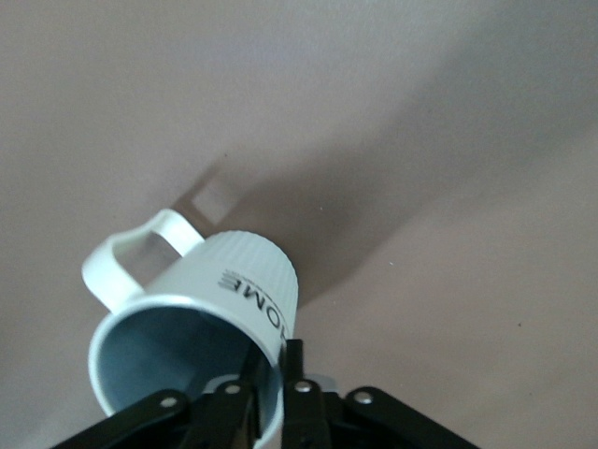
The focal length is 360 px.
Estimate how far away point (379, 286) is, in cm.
23.5
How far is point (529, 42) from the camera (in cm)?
18.3
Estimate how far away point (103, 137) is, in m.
0.21
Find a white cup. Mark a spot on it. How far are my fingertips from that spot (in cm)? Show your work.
Where the fingertips would meet: at (277, 357), depth ~ 16.4 cm
White cup: at (181, 332), depth ~ 20.0 cm
Forward = object depth - fingertip depth = 20.0 - 16.4 = 3.6 cm
Right of the fingertips ~ -5.6 cm
Down from the fingertips ~ -0.1 cm
Total distance = sqrt(forward**2 + right**2 + down**2) = sqrt(3.6**2 + (-5.6)**2 + (-0.1)**2) = 6.7 cm
